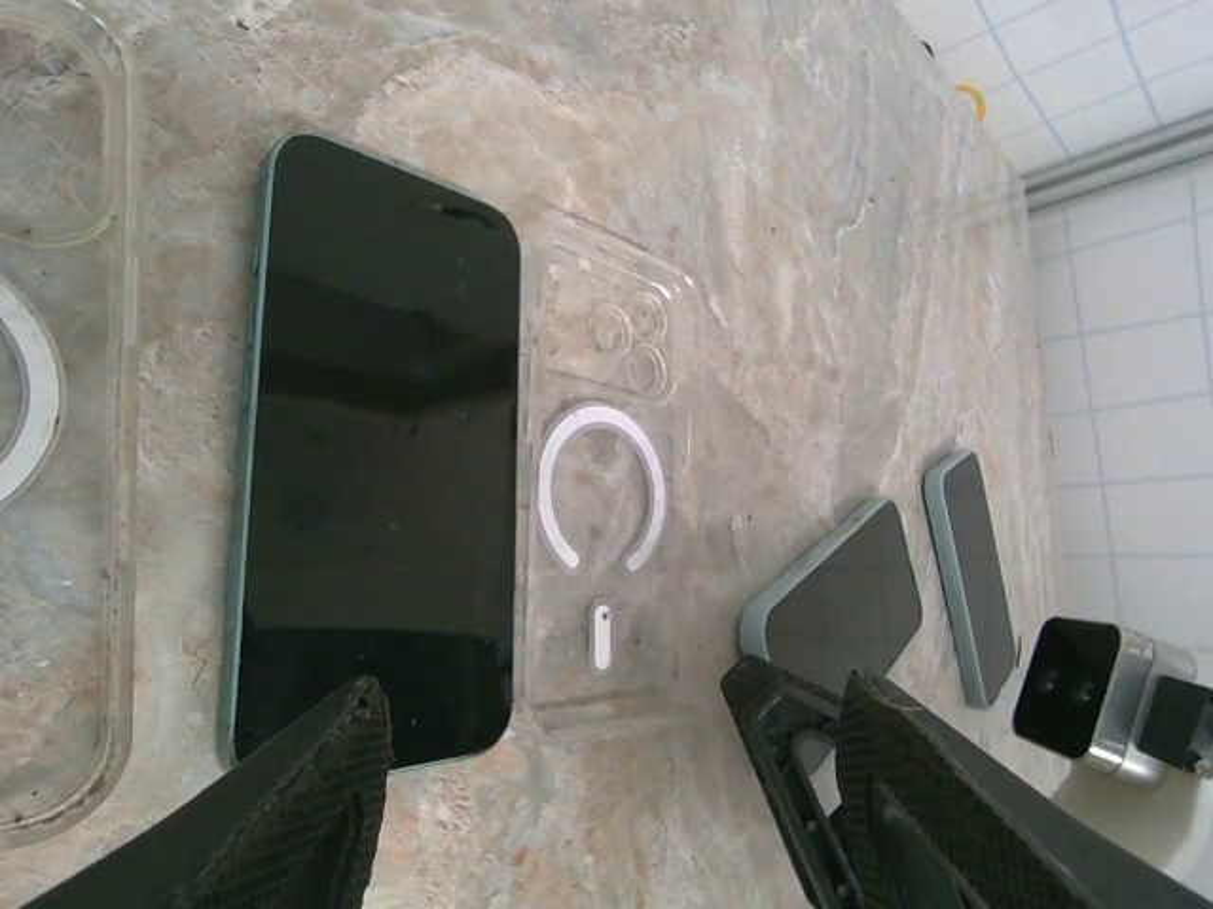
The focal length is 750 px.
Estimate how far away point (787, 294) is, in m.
0.343
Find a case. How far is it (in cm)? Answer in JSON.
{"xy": [69, 95], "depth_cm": 14.5}
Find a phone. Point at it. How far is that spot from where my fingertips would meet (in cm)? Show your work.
Where the fingertips would meet: at (614, 713), depth ≈ 9.6 cm
Phone: at (376, 472), depth ≈ 17.4 cm
Forward = object depth - fingertip depth = 17.4 - 9.6 = 7.8 cm
Right of the fingertips ≈ -5.5 cm
Down from the fingertips ≈ -3.0 cm
Straight-line distance = √(forward² + right² + down²) = √(7.8² + (-5.5)² + (-3.0)²) = 10.0 cm
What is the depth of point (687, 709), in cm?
25.6
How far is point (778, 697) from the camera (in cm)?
19.1
